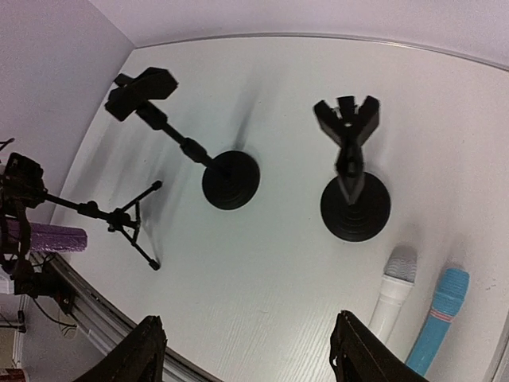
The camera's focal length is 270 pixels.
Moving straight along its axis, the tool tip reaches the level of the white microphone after 155 millimetres.
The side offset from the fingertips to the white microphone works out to 192 millimetres to the right.
